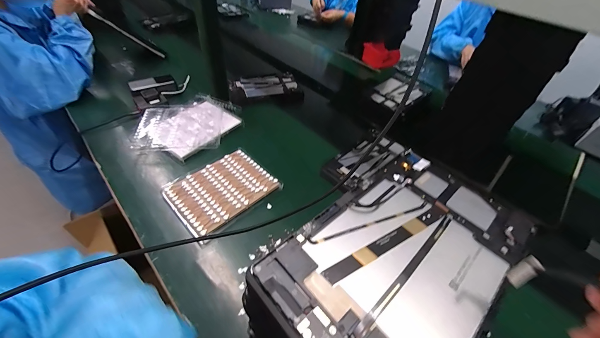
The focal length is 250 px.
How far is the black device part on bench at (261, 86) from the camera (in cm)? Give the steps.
Opposite edges: (229, 93), (299, 85)
Real size ≈ 24.6 cm
Apparent size = √((299 − 229)² + (93 − 85)²) = 70 px
Depth = focal length × real size ÷ apparent size = 250 × 24.6 ÷ 70 = 87.9 cm
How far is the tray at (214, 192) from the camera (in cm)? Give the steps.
Opposite edges: (177, 217), (258, 163)
Real size ≈ 21.2 cm
Apparent size = √((258 − 177)² + (217 − 163)²) = 97 px
Depth = focal length × real size ÷ apparent size = 250 × 21.2 ÷ 97 = 54.6 cm
